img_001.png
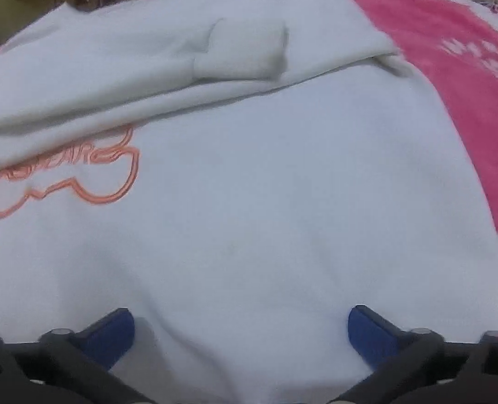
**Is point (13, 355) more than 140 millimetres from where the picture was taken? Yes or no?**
no

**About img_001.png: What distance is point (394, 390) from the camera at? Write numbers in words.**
sixty millimetres

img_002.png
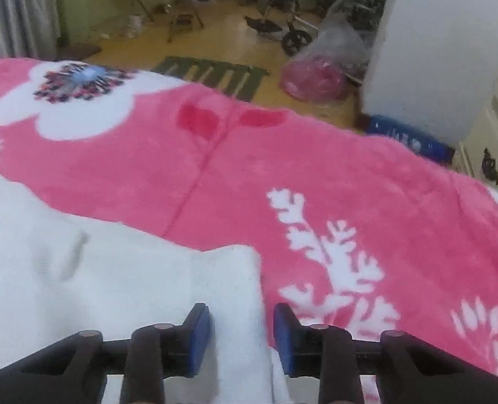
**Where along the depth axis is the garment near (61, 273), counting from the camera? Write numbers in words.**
one hundred fifty-six millimetres

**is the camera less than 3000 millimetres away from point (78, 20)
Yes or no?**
yes

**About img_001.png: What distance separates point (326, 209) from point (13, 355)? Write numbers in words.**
one hundred thirty-seven millimetres

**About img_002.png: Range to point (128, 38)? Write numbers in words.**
one thousand seven hundred thirty-nine millimetres

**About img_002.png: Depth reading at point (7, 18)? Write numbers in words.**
one thousand one hundred one millimetres

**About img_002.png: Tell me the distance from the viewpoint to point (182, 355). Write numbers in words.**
eighty-eight millimetres

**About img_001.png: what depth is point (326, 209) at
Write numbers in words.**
one hundred fifty-seven millimetres

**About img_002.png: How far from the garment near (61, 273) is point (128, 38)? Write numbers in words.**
one thousand nine hundred sixty-six millimetres

